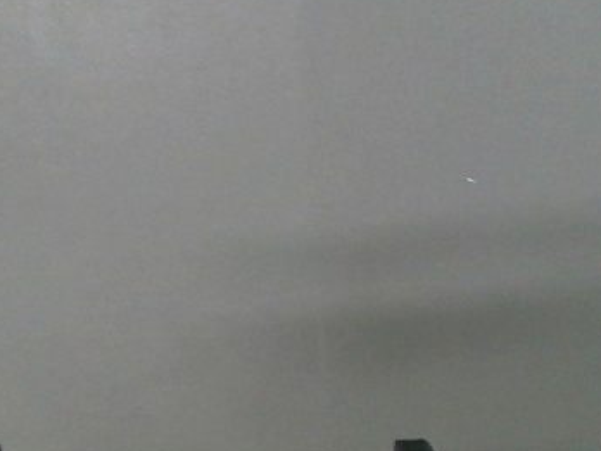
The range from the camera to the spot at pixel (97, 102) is 0.55 metres.
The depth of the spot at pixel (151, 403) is 0.61 metres.
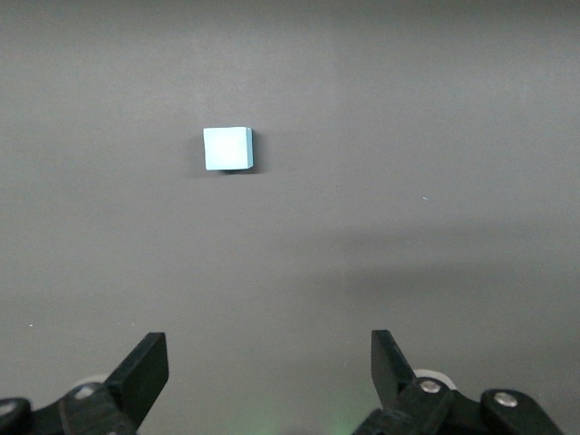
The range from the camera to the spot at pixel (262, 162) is 0.56 metres.
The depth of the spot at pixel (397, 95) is 0.54 metres.
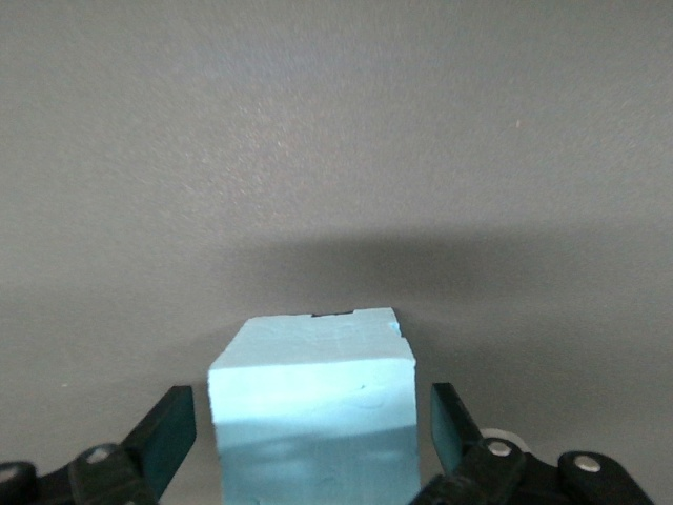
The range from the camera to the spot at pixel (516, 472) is 0.10 metres.
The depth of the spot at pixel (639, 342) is 0.17 metres.
